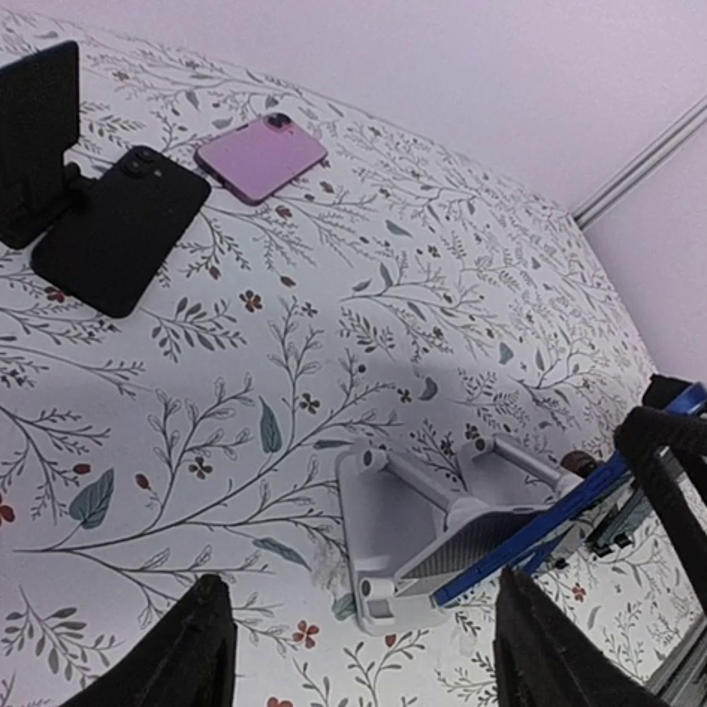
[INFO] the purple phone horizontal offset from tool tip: 9.3 cm left
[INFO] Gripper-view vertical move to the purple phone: up
